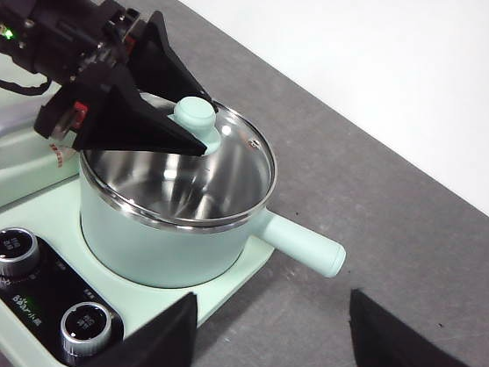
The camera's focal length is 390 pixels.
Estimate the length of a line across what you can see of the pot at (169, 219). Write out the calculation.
Actual span ≈ 15.1 cm
Opposite edges: (203, 100), (216, 276)
Span in pixels = √((216 − 203)² + (276 − 100)²) = 176 px
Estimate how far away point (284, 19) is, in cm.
73.2
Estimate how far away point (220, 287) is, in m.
0.358
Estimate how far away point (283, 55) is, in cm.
76.7
